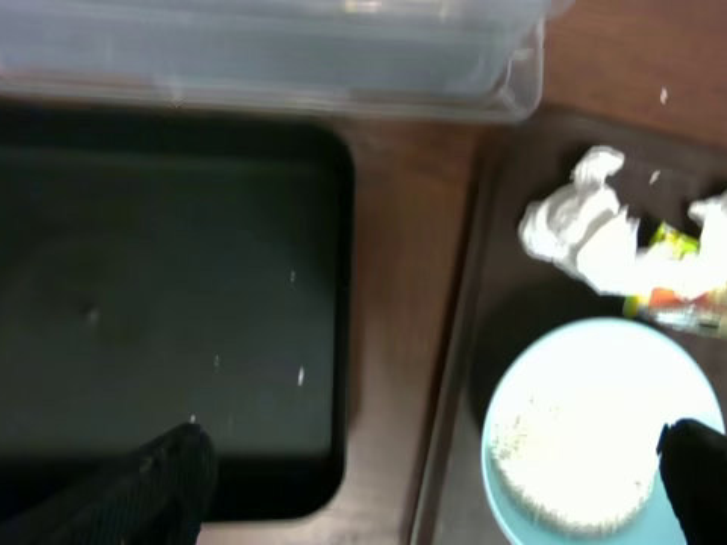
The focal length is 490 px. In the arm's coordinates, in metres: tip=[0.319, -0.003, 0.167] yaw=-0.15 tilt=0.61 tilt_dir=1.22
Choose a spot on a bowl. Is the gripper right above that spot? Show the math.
Bowl: at (630, 356)
Spot straight below the gripper: (386, 379)
Offset right in the image ≈ 0.120 m
Offset up in the image ≈ 0.013 m
Image right, in the arm's axes = (cos(yaw), sin(yaw)) = (cos(-0.15), sin(-0.15)) = (0.989, -0.149)
Image up, in the arm's axes = (-sin(yaw), cos(yaw)) = (0.149, 0.989)
Move = offset right · image right + offset up · image up = 0.120 · (0.989, -0.149) + 0.013 · (0.149, 0.989) = (0.121, -0.005) m
New position = tip + move = (0.319, -0.003) + (0.121, -0.005) = (0.440, -0.008) m
Distance to move = √(0.121² + (-0.005)²) = 0.121 m
Lined up (within 0.02 m)? 0.121 ≥ 0.02, so no
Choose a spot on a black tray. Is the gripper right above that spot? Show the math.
Black tray: at (149, 227)
Spot straight below the gripper: (386, 379)
Offset right in the image ≈ -0.127 m
Offset up in the image ≈ 0.079 m
Image right, in the arm's axes = (cos(yaw), sin(yaw)) = (cos(-0.15), sin(-0.15)) = (0.989, -0.149)
Image up, in the arm's axes = (-sin(yaw), cos(yaw)) = (0.149, 0.989)
Move = offset right · image right + offset up · image up = -0.127 · (0.989, -0.149) + 0.079 · (0.149, 0.989) = (-0.114, 0.097) m
New position = tip + move = (0.319, -0.003) + (-0.114, 0.097) = (0.205, 0.094) m
Distance to move = √((-0.114)² + 0.097²) = 0.150 m
Lined up (within 0.02 m)? 0.150 ≥ 0.02, so no
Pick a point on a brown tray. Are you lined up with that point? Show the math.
Brown tray: at (518, 300)
Spot straight below the gripper: (386, 379)
Offset right in the image ≈ 0.072 m
Offset up in the image ≈ 0.043 m
Image right, in the arm's axes = (cos(yaw), sin(yaw)) = (cos(-0.15), sin(-0.15)) = (0.989, -0.149)
Image up, in the arm's axes = (-sin(yaw), cos(yaw)) = (0.149, 0.989)
Move = offset right · image right + offset up · image up = 0.072 · (0.989, -0.149) + 0.043 · (0.149, 0.989) = (0.078, 0.032) m
New position = tip + move = (0.319, -0.003) + (0.078, 0.032) = (0.397, 0.029) m
Distance to move = √(0.078² + 0.032²) = 0.084 m
Lined up (within 0.02 m)? 0.084 ≥ 0.02, so no
